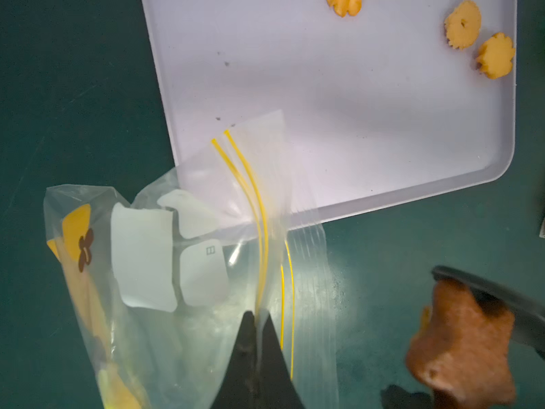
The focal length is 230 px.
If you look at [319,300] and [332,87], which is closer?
[332,87]

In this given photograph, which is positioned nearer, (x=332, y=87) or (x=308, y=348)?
(x=332, y=87)

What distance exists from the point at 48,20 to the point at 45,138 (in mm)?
84

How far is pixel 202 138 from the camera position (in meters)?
0.200

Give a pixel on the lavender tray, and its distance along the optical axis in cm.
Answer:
[356, 123], 23.9 cm

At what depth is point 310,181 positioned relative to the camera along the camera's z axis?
0.233m

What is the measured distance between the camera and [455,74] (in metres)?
0.262

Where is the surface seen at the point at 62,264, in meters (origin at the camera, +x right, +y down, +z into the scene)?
(-0.182, 0.048, 0.186)

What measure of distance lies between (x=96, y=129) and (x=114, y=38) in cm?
7.1

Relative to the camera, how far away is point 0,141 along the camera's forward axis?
16.2 centimetres

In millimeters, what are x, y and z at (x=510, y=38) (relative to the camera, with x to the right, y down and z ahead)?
(254, -167, 261)

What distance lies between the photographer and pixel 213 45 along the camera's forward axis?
19.2 centimetres

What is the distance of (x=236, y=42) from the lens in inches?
7.72

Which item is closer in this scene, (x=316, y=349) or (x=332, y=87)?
(x=332, y=87)

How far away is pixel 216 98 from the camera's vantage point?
0.651ft

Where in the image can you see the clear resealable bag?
(200, 276)

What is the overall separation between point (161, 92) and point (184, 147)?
45mm

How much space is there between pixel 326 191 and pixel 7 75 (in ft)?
0.926

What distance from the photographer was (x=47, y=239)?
18.0 cm
